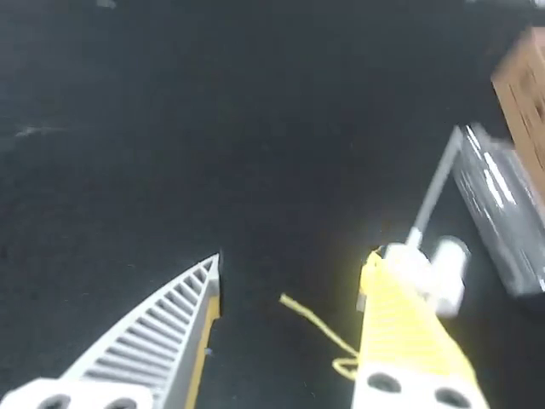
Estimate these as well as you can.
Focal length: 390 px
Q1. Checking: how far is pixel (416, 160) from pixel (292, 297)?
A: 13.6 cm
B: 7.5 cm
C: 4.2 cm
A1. A

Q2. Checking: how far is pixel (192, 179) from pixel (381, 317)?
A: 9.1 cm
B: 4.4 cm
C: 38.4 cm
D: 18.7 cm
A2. D

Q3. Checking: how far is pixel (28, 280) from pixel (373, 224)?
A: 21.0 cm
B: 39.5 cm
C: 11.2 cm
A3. A

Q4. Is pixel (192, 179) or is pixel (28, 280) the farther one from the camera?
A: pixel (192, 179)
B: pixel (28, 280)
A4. A

